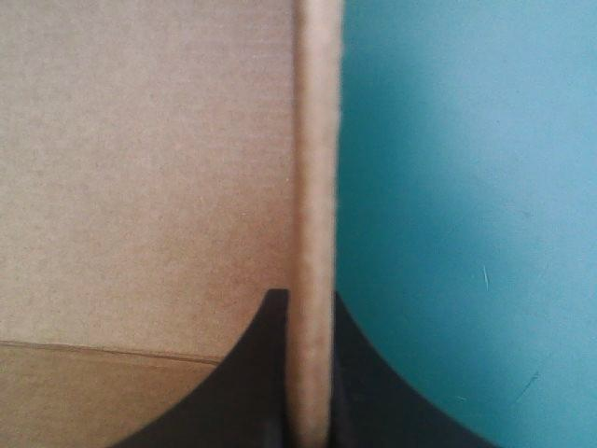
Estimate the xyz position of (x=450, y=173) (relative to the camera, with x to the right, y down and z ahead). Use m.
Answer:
(0.079, -0.015, 0.241)

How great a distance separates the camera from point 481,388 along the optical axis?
238 mm

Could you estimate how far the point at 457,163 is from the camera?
24.0 cm

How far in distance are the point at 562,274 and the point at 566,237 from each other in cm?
1.8

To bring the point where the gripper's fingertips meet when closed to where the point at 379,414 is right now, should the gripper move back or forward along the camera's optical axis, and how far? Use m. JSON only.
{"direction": "back", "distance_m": 0.055}

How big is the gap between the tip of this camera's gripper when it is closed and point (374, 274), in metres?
0.14

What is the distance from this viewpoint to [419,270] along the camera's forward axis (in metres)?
0.25

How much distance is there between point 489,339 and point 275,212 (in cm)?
14.7

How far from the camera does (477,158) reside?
9.33 inches

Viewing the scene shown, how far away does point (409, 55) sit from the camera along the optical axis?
246 mm

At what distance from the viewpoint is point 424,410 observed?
0.07 m

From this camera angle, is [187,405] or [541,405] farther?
[541,405]

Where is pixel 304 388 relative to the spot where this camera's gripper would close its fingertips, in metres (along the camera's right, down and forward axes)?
(0.000, 0.001, -0.040)

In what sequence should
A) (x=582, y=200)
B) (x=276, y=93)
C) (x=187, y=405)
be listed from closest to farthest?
(x=187, y=405) → (x=276, y=93) → (x=582, y=200)

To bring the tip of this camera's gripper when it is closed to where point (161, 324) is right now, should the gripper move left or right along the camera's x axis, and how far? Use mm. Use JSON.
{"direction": "left", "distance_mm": 49}

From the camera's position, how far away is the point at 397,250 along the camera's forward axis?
25.0 cm

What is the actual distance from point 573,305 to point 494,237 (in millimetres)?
47

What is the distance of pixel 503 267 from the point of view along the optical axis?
0.767 ft

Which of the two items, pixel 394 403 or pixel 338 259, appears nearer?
pixel 394 403

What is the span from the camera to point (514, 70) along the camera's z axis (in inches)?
9.09

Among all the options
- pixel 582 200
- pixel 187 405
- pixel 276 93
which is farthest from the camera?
pixel 582 200

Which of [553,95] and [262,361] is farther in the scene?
[553,95]

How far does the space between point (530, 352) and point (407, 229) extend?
8.4cm

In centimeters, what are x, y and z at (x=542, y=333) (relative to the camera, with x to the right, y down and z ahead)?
(12.0, 6.5, 22.9)

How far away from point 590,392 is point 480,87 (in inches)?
6.20

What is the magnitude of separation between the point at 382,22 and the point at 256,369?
21.8 centimetres

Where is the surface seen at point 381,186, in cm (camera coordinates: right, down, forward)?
(4.6, -0.9, 25.2)
